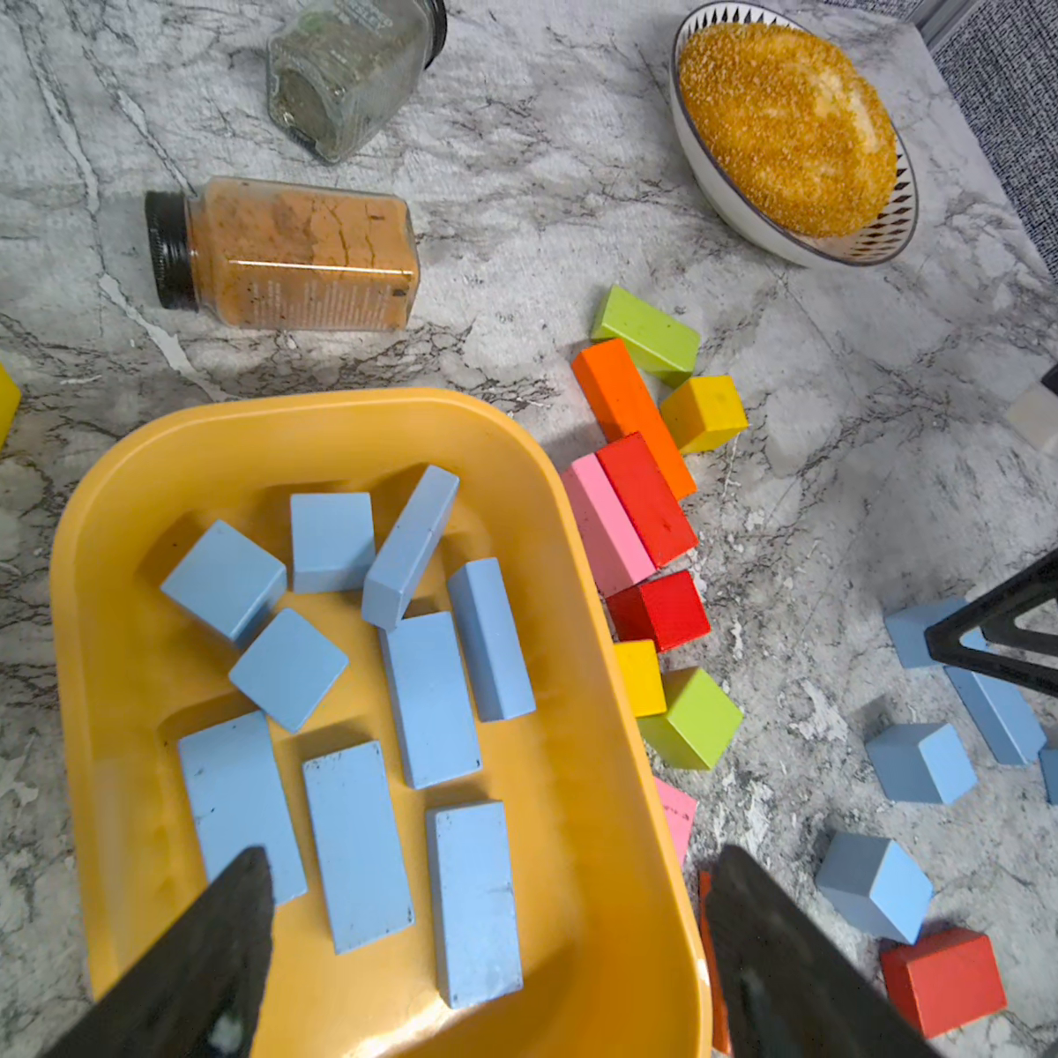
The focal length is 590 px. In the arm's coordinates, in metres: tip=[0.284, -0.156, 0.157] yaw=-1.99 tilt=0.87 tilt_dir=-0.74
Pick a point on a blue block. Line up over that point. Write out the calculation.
Blue block: pixel (237, 799)
Where the gripper would land: (356, 813)
Gap right in the image ≈ -0.041 m
Gap up in the image ≈ 0.005 m
Image right, in the arm's axes = (cos(yaw), sin(yaw)) = (cos(-1.99), sin(-1.99)) = (-0.407, -0.913)
Image up, in the arm's axes = (-sin(yaw), cos(yaw)) = (0.913, -0.407)
Move = gap right × image right + gap up × image up = -0.041 × (-0.407, -0.913) + 0.005 × (0.913, -0.407) = (0.021, 0.035) m
Target = tip + move = (0.284, -0.156) + (0.021, 0.035) = (0.305, -0.121) m
Distance to move = √(0.021² + 0.035²) = 0.041 m
Lined up before the move (within 0.02 m)? 0.041 ≥ 0.02, so no
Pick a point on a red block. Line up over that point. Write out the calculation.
Red block: pixel (942, 975)
Where the gripper would land: (356, 813)
Gap right in the image ≈ 0.274 m
Gap up in the image ≈ -0.073 m
Image right, in the arm's axes = (cos(yaw), sin(yaw)) = (cos(-1.99), sin(-1.99)) = (-0.407, -0.913)
Image up, in the arm's axes = (-sin(yaw), cos(yaw)) = (0.913, -0.407)
Move = gap right × image right + gap up × image up = 0.274 × (-0.407, -0.913) + (-0.073) × (0.913, -0.407) = (-0.178, -0.220) m
Target = tip + move = (0.284, -0.156) + (-0.178, -0.220) = (0.106, -0.376) m
Distance to move = √((-0.178)² + (-0.220)²) = 0.283 m
Lined up before the move (within 0.02 m)? 0.283 ≥ 0.02, so no
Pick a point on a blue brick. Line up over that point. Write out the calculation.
Blue brick: pixel (361, 857)
Where the gripper would land: (356, 813)
Gap right in the image ≈ 0.003 m
Gap up in the image ≈ -0.013 m
Image right, in the arm's axes = (cos(yaw), sin(yaw)) = (cos(-1.99), sin(-1.99)) = (-0.407, -0.913)
Image up, in the arm's axes = (-sin(yaw), cos(yaw)) = (0.913, -0.407)
Move = gap right × image right + gap up × image up = 0.003 × (-0.407, -0.913) + (-0.013) × (0.913, -0.407) = (-0.013, 0.003) m
Target = tip + move = (0.284, -0.156) + (-0.013, 0.003) = (0.271, -0.153) m
Distance to move = √((-0.013)² + 0.003²) = 0.013 m
Lined up before the move (within 0.02 m)? 0.013 < 0.02, so yes
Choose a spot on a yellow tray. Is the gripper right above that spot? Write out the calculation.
Yellow tray: pixel (614, 994)
Where the gripper would land: (356, 813)
Gap right in the image ≈ 0.095 m
Gap up in the image ≈ -0.059 m
Image right, in the arm's axes = (cos(yaw), sin(yaw)) = (cos(-1.99), sin(-1.99)) = (-0.407, -0.913)
Image up, in the arm's axes = (-sin(yaw), cos(yaw)) = (0.913, -0.407)
Move = gap right × image right + gap up × image up = 0.095 × (-0.407, -0.913) + (-0.059) × (0.913, -0.407) = (-0.093, -0.063) m
Target = tip + move = (0.284, -0.156) + (-0.093, -0.063) = (0.191, -0.219) m
Distance to move = √((-0.093)² + (-0.063)²) = 0.112 m
Lined up (within 0.02 m)? 0.112 ≥ 0.02, so no
